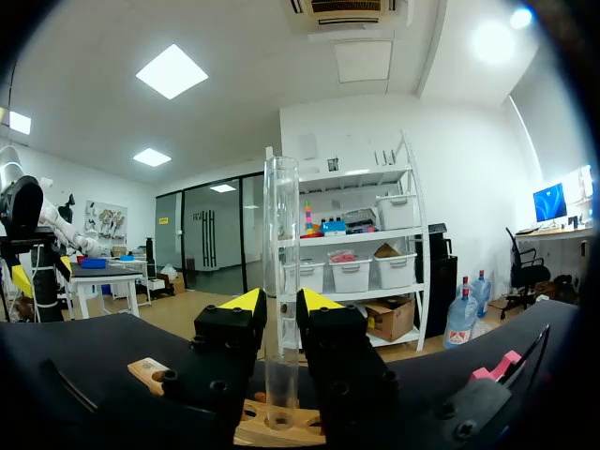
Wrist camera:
the test tube seen at column 280, row 281 distance from lens (meters) = 0.09
shallower of point column 403, row 159 and point column 218, row 273 = point column 403, row 159
depth order point column 240, row 154 vs point column 230, row 63 - farther = point column 240, row 154
the test tube seen at column 280, row 281 ↔ point column 344, row 196 distance (meters) = 1.87
point column 370, row 189 camera range (meters) = 1.78
